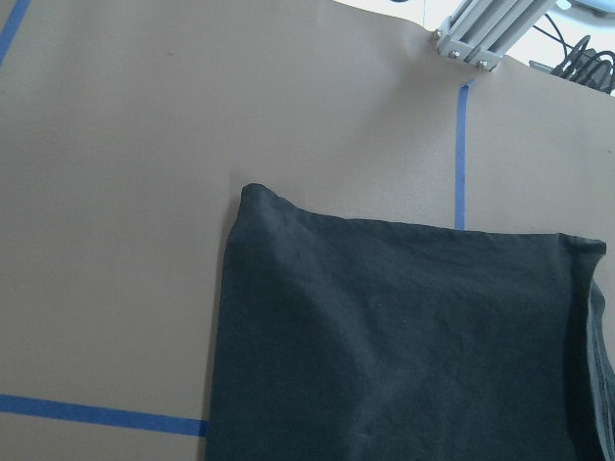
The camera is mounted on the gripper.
Of the two, pixel (260, 329) and pixel (420, 62), which one is farther back?
Answer:
pixel (420, 62)
Could you estimate how far pixel (341, 429) is from the camera?
Answer:
0.312 metres
What's the depth of pixel (95, 106) in this frame?
Answer:
0.352 metres
Is pixel (184, 12) less than 0.2 metres out from the lens? (yes/no)
Answer:
no
